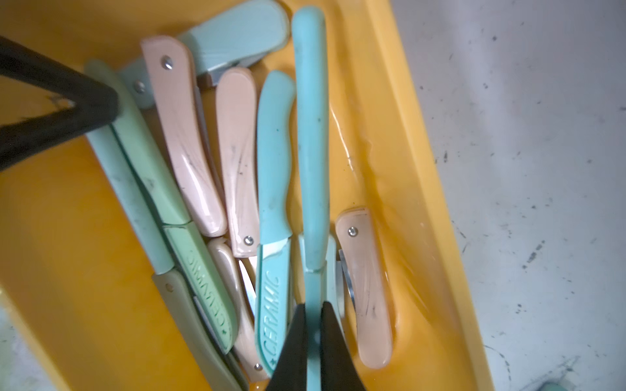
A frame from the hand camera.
**Give the depth of the surface at 216,60 relative to the camera.**
About 11.2 centimeters.

**Need depth of the surface at 498,64 from the camera.**
About 11.5 centimeters.

**Could you estimate how far the surface at 163,42 is from the camera?**
About 10.4 centimeters.

**The surface at 280,118: more than 5 centimeters from the lens or not? Return a boolean.**
True

